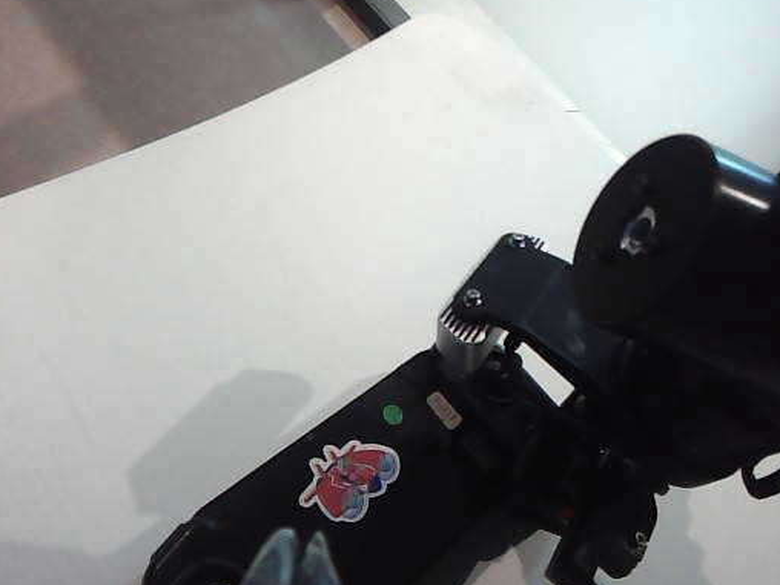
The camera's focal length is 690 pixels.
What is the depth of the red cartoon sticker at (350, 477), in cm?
31.1
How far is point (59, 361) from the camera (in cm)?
32.9
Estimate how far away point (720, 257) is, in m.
0.170
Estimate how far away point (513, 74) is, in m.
0.563
